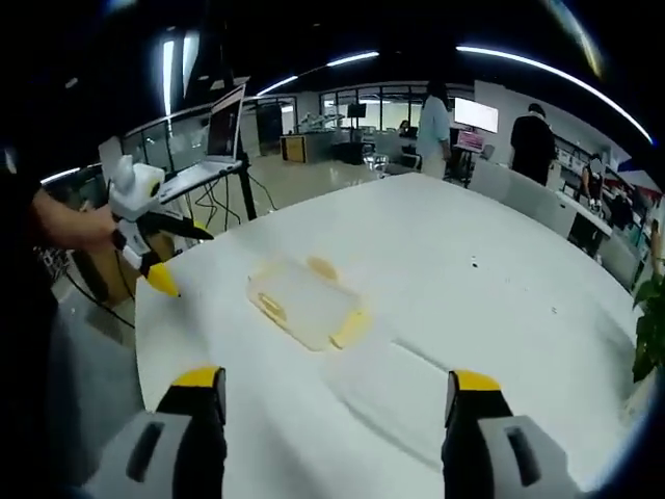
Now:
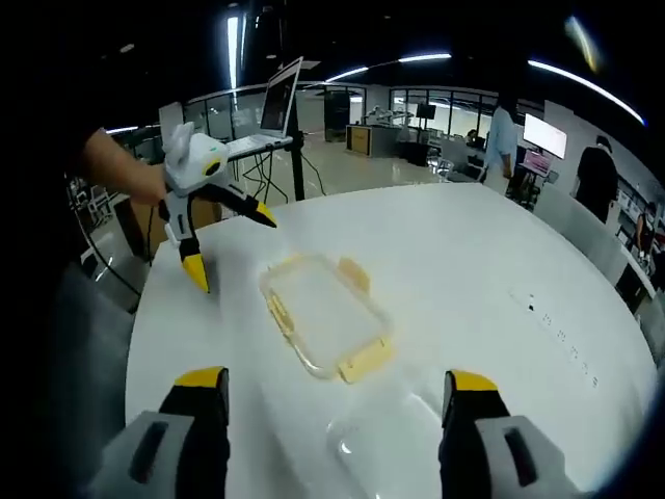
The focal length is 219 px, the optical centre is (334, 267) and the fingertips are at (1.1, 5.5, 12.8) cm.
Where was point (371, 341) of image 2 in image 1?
[350, 314]
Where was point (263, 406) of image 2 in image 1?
[266, 398]
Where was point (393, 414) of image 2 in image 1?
[381, 361]
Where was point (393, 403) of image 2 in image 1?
[379, 354]
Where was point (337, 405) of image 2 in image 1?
[334, 367]
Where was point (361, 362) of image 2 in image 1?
[346, 330]
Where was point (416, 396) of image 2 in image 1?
[395, 345]
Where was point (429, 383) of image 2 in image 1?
[406, 335]
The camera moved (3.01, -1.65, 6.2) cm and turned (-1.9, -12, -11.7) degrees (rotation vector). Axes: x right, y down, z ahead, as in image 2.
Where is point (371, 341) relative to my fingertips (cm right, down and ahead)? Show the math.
In image 1: (350, 314)
Lens distortion: too large to triangulate
Depth ≈ 23.0 cm
Right of the camera ≈ 4.1 cm
Down from the camera ≈ 8.1 cm
Offset = (right, down, depth) - fingertips = (4.1, 8.1, 23.0) - (1.1, 5.5, 12.8) = (3.0, 2.6, 10.2) cm
Would the fingertips close on that exact spot? no
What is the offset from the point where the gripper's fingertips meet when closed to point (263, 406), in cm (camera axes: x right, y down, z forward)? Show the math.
In image 1: (266, 398)
Lens distortion: too large to triangulate
Depth ≈ 17.1 cm
Right of the camera ≈ -6.8 cm
Down from the camera ≈ 13.3 cm
Offset = (right, down, depth) - fingertips = (-6.8, 13.3, 17.1) - (1.1, 5.5, 12.8) = (-7.9, 7.8, 4.3) cm
Would the fingertips close on that exact spot? no
